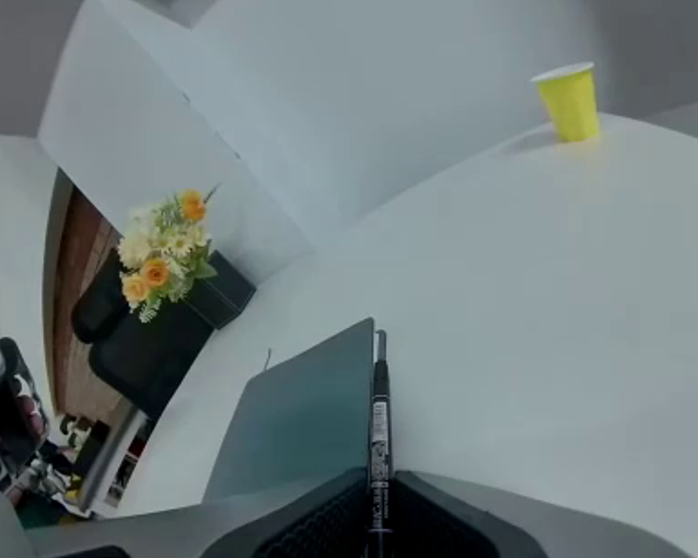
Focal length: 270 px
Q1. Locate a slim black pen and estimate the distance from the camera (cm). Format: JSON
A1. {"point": [379, 413], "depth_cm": 12.2}

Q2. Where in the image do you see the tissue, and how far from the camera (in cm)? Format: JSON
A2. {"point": null, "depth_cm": null}

